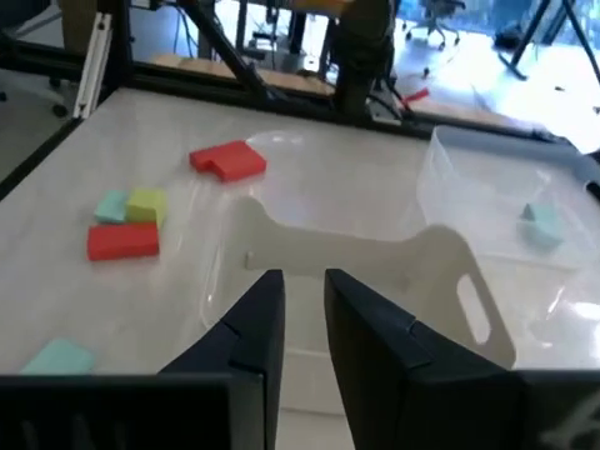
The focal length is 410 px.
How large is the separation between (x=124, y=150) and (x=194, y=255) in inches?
7.81

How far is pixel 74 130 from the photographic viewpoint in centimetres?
49.5

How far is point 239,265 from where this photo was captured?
35.5 centimetres

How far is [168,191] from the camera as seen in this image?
0.44 m

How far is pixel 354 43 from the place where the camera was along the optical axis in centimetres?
56.7

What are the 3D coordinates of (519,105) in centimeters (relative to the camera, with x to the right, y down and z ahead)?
(166.2, -90.7, 316.9)

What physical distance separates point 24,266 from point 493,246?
0.47 meters

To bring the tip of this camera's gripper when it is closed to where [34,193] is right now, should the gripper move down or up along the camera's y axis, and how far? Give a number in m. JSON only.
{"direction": "up", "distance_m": 0.050}

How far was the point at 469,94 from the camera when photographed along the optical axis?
10.466 ft

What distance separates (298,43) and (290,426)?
2649 millimetres

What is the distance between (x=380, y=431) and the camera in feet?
0.24

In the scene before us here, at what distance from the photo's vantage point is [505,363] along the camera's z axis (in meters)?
0.25

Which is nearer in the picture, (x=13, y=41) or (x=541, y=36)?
(x=13, y=41)

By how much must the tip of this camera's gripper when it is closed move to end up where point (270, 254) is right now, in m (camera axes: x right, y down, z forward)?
(-0.029, 0.008, 0.247)

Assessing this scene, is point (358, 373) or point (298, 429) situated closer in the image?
point (358, 373)

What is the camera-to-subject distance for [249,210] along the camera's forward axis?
0.33 metres

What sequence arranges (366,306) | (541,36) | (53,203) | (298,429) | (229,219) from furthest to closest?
(541,36), (53,203), (229,219), (298,429), (366,306)

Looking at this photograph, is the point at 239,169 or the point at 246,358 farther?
the point at 239,169

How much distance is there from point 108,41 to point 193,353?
24.20 inches

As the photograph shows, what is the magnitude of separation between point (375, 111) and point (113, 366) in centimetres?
52.7

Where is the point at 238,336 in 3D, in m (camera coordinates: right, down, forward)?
(-0.011, 0.019, 0.068)

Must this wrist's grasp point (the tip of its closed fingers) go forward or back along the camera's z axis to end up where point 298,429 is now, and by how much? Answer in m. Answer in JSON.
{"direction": "forward", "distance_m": 0.161}

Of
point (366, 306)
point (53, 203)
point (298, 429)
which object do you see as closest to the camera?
point (366, 306)

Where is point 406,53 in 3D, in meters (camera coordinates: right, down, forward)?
(0.961, -1.554, 3.711)

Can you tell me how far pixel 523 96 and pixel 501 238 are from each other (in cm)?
340.2

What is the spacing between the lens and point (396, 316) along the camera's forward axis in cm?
7.9

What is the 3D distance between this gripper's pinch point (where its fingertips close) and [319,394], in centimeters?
17.4
